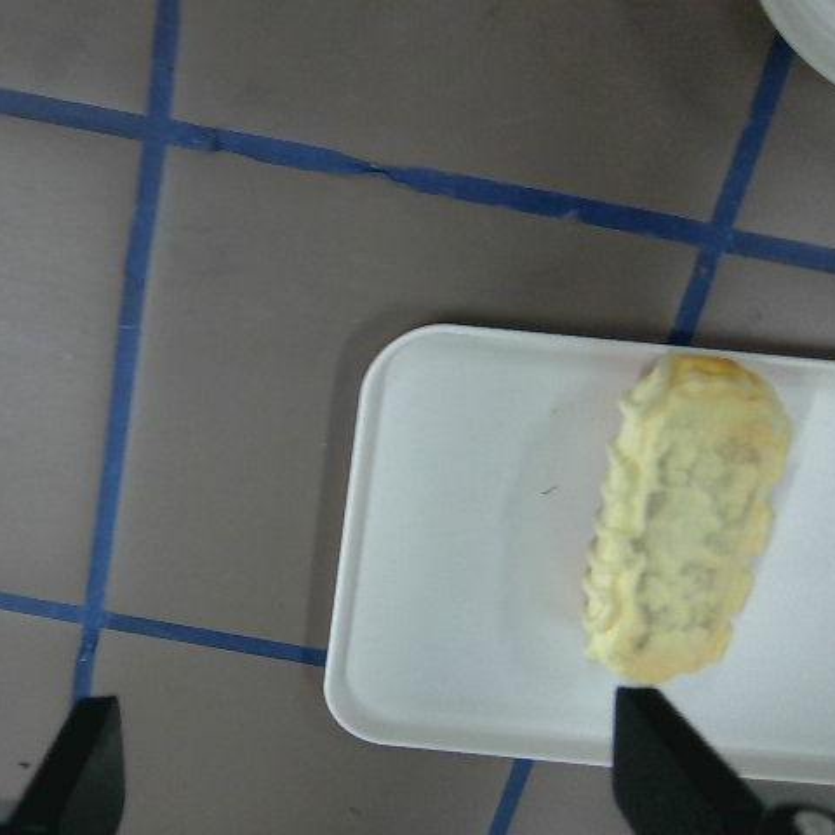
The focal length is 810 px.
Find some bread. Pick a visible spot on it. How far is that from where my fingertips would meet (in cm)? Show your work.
Where the fingertips would meet: pixel (362, 708), depth ≈ 16.0 cm
Bread: pixel (700, 447), depth ≈ 32.0 cm
Forward = object depth - fingertip depth = 32.0 - 16.0 = 16.0 cm
Right of the fingertips ≈ 14.5 cm
Down from the fingertips ≈ -4.6 cm
Total distance = sqrt(forward^2 + right^2 + down^2) = sqrt(16.0^2 + 14.5^2 + (-4.6)^2) = 22.1 cm
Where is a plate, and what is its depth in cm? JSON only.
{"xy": [486, 427], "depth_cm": 36.5}
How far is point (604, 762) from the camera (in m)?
0.42
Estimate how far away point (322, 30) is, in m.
0.32
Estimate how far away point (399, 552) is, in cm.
38.8
